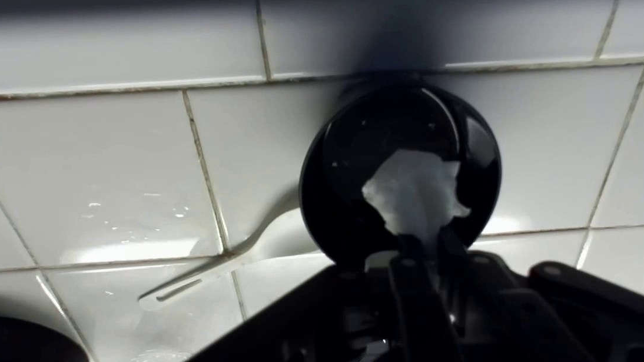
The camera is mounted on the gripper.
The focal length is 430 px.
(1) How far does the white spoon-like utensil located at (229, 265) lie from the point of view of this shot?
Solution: 26.5 centimetres
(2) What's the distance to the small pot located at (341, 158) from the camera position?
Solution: 22.2 centimetres
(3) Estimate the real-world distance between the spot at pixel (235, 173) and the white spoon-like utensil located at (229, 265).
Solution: 6.4 centimetres
